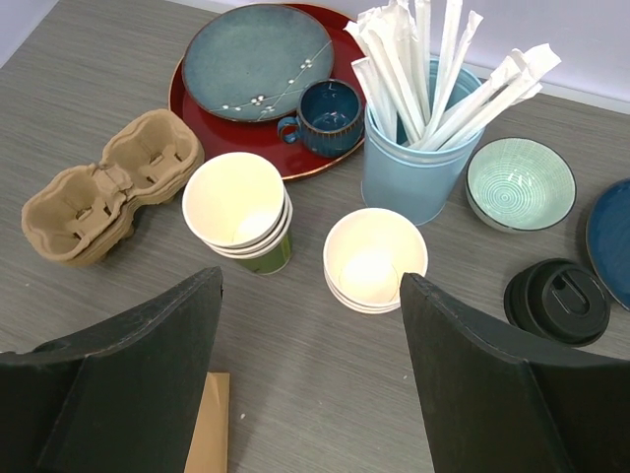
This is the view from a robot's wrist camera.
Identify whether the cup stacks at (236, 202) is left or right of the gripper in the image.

left

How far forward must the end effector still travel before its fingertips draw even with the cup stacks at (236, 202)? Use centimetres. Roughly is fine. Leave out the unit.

15

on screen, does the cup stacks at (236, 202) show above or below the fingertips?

above

